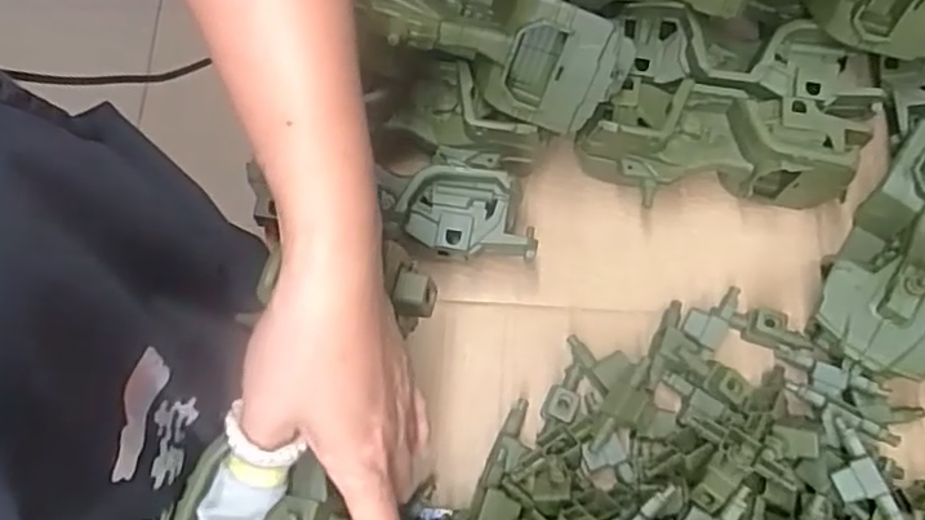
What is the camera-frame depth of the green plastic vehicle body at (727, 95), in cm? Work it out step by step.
Edges: (596, 110), (868, 140)
Real size parallel to the image plane ≈ 18.8 cm
Apparent size = √((868 − 596)² + (140 − 110)²) = 274 px
Focal length ≈ 740 px
Depth = focal length × real size ÷ apparent size = 740 × 18.8 ÷ 274 = 50.8 cm
